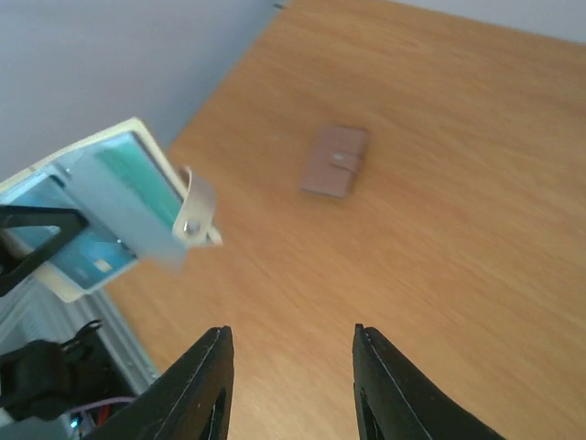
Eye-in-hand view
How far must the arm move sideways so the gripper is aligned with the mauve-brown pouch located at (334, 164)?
right 0.058 metres
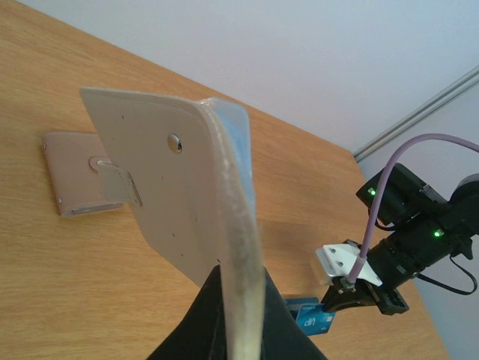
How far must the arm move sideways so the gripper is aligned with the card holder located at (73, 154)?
left 0.203 metres
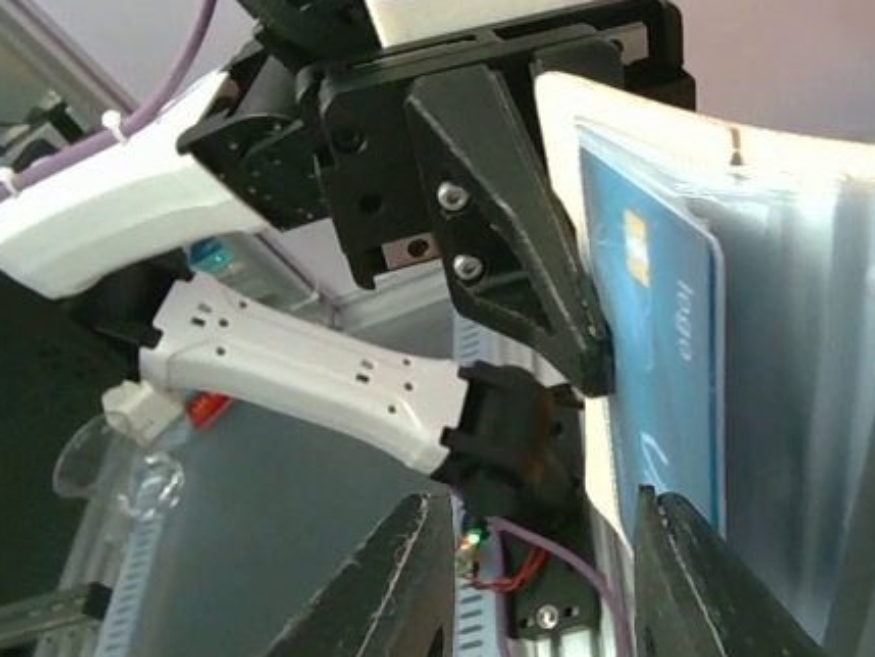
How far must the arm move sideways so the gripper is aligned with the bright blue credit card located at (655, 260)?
right 0.016 metres
